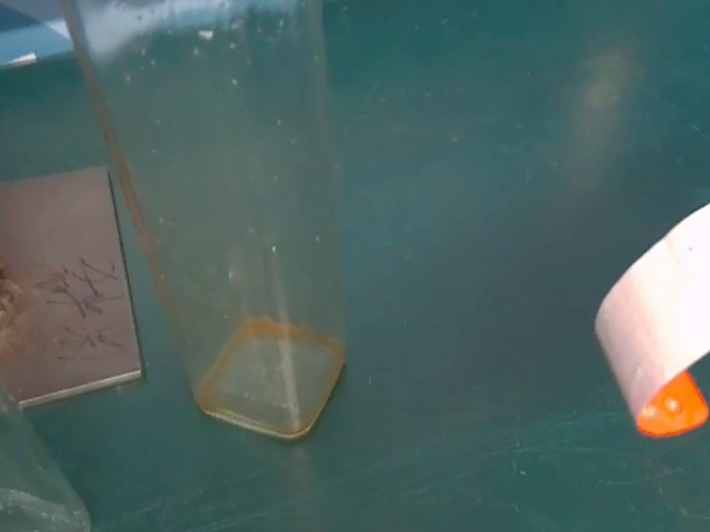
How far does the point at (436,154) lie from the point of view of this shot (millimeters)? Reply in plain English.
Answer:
The point at (436,154) has a depth from the camera of 412 millimeters.
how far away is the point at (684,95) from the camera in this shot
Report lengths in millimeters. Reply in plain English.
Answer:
Relative to the camera, the point at (684,95) sits at a depth of 453 millimeters.
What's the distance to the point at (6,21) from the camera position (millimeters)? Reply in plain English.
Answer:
From the viewpoint of this photo, the point at (6,21) is 476 millimeters away.
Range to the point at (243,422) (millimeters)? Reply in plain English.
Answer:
The image puts the point at (243,422) at a depth of 291 millimeters.
